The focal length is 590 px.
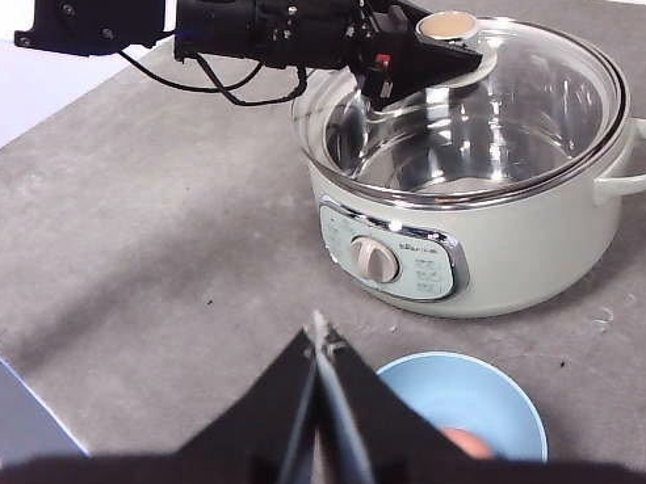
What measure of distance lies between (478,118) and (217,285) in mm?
285

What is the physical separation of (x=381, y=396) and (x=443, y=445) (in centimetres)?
1.5

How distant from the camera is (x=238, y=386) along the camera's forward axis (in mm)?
476

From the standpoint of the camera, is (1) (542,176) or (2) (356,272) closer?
(1) (542,176)

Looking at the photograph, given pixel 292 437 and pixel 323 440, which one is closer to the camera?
pixel 292 437

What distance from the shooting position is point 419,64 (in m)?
0.394

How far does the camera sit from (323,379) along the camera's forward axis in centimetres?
10.7

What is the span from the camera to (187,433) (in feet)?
1.497

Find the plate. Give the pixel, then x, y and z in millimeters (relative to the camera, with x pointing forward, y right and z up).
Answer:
(507,408), at (378, 116, -105)

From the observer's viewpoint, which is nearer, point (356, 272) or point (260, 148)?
point (356, 272)

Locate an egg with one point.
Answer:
(468, 443)

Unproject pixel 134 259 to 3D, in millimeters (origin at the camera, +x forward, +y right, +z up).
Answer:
(609, -194, -18)

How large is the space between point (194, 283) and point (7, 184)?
0.362 meters

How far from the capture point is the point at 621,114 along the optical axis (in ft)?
1.303

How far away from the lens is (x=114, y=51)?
345 mm

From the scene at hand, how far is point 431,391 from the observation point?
1.335 feet

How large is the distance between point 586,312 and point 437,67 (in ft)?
0.716

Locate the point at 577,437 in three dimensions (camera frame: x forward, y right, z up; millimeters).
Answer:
(393, 166, -128)

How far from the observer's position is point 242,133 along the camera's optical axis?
2.402 ft
